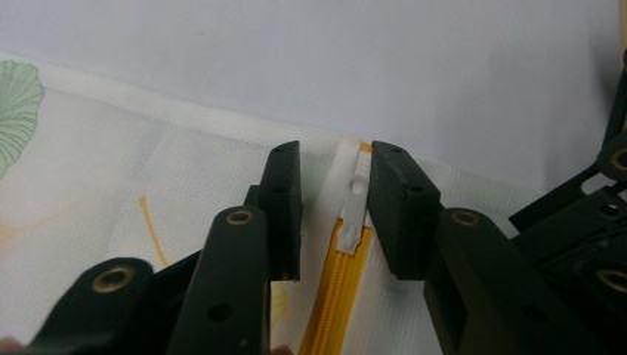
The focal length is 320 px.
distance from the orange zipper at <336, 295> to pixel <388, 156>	4.6 cm
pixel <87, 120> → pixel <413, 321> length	13.9 cm
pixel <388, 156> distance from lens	8.9 cm
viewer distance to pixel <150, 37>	14.2 cm
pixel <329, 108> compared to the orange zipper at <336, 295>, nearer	the orange zipper at <336, 295>
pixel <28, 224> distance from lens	11.0 cm
